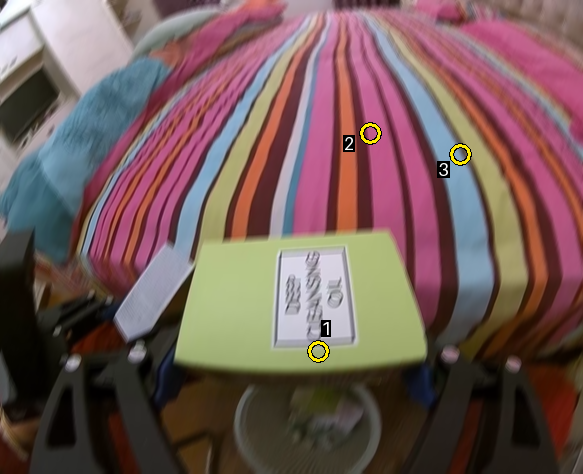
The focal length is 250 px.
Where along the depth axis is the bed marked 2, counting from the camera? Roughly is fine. 24 cm.
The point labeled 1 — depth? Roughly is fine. 7 cm.
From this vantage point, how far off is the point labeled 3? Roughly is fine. 20 cm.
